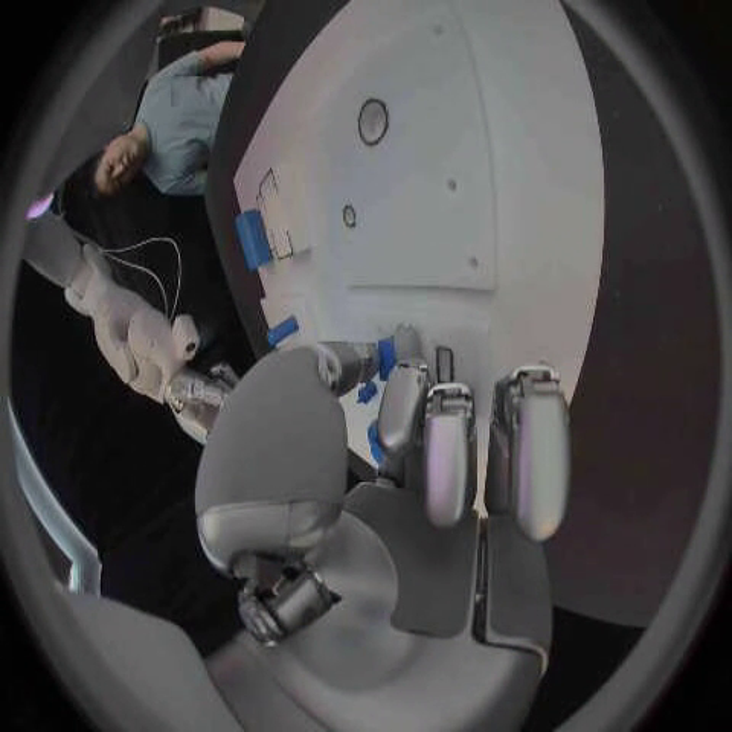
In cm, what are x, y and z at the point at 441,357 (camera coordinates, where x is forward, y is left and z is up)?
(12.4, -4.5, 0.5)

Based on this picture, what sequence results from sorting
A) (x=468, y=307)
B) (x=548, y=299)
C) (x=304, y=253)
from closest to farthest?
(x=548, y=299) → (x=468, y=307) → (x=304, y=253)

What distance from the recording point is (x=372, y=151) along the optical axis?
0.092 metres

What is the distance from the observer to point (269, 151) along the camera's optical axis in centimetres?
15.5

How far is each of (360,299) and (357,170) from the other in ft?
0.248

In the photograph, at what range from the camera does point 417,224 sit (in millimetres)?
97

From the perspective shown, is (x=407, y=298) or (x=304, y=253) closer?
(x=407, y=298)

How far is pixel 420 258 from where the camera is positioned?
0.344 feet

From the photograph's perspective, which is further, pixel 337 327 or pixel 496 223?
pixel 337 327

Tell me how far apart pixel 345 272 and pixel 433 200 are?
8.2 cm

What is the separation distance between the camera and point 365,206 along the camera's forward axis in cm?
11.3

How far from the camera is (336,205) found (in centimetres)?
12.9

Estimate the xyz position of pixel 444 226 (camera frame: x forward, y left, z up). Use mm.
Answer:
(88, -37, 55)

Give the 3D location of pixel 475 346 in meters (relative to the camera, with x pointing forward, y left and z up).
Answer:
(0.107, -0.059, 0.010)

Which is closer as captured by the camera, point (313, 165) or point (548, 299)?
point (548, 299)

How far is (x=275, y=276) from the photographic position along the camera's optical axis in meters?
0.257

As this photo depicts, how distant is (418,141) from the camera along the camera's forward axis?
75 mm

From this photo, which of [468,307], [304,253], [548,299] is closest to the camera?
[548,299]

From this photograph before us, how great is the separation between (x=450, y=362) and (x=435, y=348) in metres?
0.012

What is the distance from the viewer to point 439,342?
0.122 m

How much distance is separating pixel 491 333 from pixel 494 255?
0.033 meters

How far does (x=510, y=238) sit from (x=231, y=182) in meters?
0.412

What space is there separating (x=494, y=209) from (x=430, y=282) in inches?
1.80
